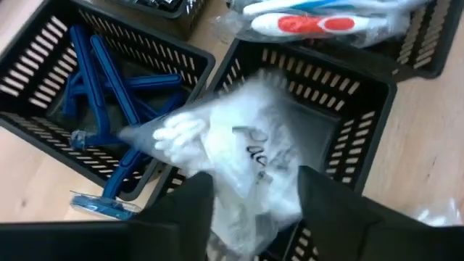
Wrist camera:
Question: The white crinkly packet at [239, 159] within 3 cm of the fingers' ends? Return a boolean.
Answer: true

